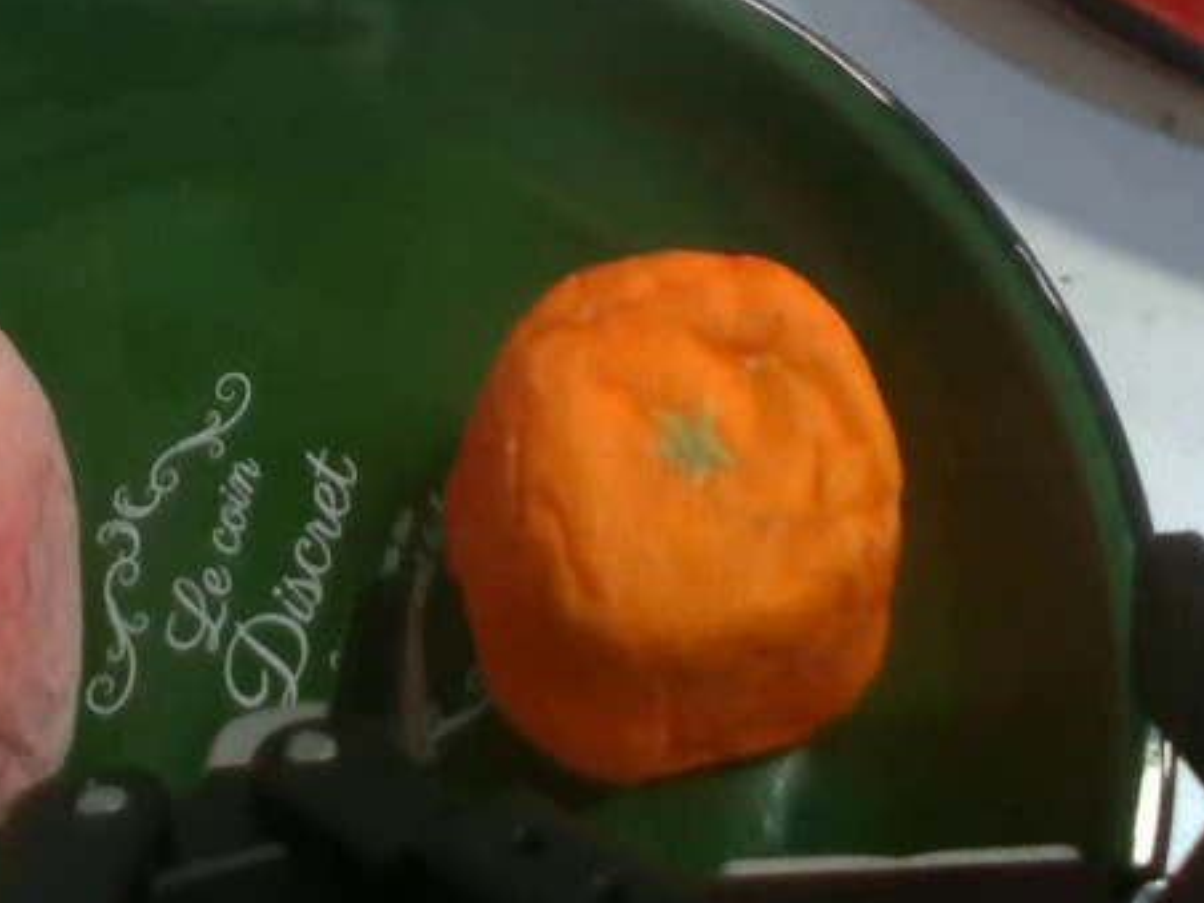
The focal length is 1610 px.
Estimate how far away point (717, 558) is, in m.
0.188
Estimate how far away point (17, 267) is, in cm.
24.7
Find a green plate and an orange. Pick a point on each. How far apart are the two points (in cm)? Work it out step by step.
Green plate: pixel (251, 142), depth ≈ 25.7 cm
Orange: pixel (672, 491), depth ≈ 19.0 cm
Difference in the image plane ≈ 7.7 cm
Depth difference = 25.7 − 19.0 = 6.7 cm
Straight-line distance = √(difference in the image plane² + depth difference²) = √(7.7² + 6.7²) = 10.2 cm
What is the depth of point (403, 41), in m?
0.259
